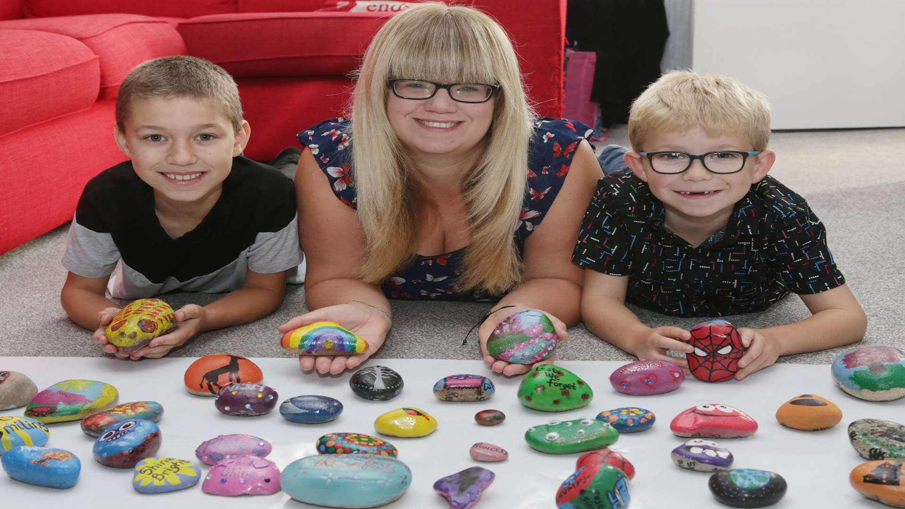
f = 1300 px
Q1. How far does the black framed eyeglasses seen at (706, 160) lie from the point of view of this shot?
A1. About 1.3m

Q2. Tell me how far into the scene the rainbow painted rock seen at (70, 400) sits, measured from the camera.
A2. About 1.2m

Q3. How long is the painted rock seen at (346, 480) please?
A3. About 0.1m

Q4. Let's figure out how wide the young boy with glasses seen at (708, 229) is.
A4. About 0.3m

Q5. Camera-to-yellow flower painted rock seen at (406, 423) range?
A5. About 1.1m

